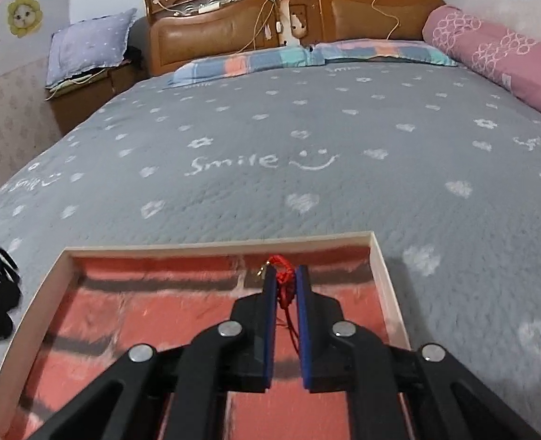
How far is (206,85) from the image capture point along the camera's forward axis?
102.4 centimetres

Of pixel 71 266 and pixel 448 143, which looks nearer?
pixel 71 266

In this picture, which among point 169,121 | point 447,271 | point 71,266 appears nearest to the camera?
point 447,271

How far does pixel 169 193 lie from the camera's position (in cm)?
40.4

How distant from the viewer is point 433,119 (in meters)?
0.493

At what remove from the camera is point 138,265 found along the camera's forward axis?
0.272 metres

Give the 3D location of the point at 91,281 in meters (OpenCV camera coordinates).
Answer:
(-0.200, 0.072, 0.274)

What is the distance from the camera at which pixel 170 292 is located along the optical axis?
0.255 metres

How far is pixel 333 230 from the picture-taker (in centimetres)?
29.5

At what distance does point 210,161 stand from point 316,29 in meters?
1.278

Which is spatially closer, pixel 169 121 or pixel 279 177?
pixel 279 177

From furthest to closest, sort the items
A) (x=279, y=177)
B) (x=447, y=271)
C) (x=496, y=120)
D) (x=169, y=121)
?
(x=169, y=121), (x=496, y=120), (x=279, y=177), (x=447, y=271)

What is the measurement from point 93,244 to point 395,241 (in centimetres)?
36.5

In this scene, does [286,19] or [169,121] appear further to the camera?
[286,19]

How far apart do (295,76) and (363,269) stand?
886mm

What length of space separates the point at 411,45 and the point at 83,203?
4.552ft

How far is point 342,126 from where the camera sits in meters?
0.520

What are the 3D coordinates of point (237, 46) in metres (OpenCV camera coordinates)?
(-0.190, -0.920, 1.351)

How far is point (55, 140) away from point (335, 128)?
187.7 cm

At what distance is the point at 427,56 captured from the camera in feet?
3.147

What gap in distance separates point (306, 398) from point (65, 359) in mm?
217

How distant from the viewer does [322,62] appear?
41.27 inches

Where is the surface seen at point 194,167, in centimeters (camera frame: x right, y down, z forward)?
(-12.6, -8.6, 46.4)
